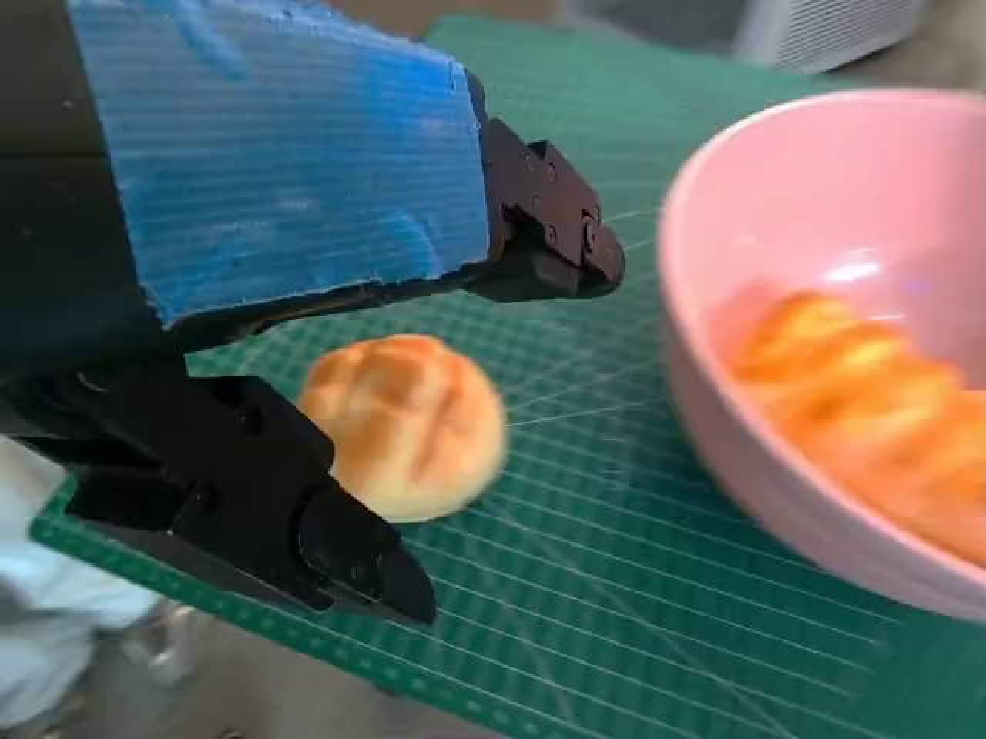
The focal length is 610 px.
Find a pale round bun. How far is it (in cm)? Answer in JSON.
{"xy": [412, 414], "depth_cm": 20.4}
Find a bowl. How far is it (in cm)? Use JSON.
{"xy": [848, 193], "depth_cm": 25.1}
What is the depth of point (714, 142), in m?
0.210
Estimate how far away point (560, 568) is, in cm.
22.1
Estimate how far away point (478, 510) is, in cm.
23.4
